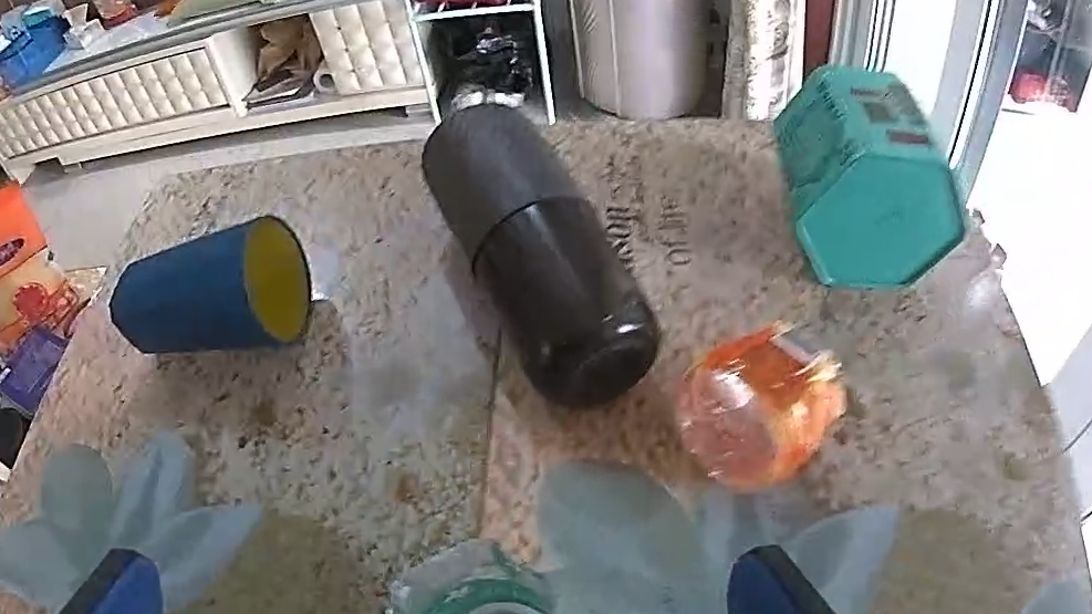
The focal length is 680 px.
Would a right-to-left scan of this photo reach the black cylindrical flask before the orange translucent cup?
no

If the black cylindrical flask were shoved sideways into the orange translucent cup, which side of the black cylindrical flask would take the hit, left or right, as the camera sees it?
right

